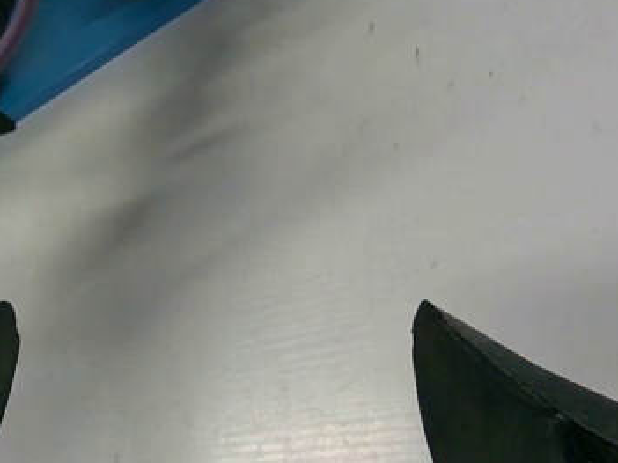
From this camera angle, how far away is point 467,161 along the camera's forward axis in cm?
34.8

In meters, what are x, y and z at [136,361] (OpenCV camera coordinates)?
(-0.095, 0.072, 0.374)

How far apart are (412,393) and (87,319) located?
19.6 centimetres

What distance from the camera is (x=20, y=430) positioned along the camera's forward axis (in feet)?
1.262

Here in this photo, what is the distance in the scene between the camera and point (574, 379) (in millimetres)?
294

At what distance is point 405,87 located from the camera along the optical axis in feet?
1.239

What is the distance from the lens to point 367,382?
12.75 inches

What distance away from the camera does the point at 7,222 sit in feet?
1.492

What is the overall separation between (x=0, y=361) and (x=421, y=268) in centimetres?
23.2

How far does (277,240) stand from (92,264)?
4.83 inches

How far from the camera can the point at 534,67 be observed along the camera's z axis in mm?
354

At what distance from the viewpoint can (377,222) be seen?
35.3 centimetres

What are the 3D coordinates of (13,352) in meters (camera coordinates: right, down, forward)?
(-0.064, 0.026, 0.143)

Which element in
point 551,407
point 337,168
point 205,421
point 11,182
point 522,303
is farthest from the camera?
point 11,182

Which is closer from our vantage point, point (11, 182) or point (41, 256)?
point (41, 256)

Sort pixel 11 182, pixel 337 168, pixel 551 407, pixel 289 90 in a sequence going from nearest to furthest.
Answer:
pixel 551 407, pixel 337 168, pixel 289 90, pixel 11 182

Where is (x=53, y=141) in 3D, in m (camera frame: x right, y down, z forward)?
(-0.178, -0.063, 0.468)

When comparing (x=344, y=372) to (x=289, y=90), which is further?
(x=289, y=90)

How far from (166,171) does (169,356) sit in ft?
0.382

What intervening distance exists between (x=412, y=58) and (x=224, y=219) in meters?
0.135

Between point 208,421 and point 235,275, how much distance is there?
0.078 meters

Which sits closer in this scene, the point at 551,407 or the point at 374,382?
the point at 551,407

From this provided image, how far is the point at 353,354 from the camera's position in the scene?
33.1 centimetres
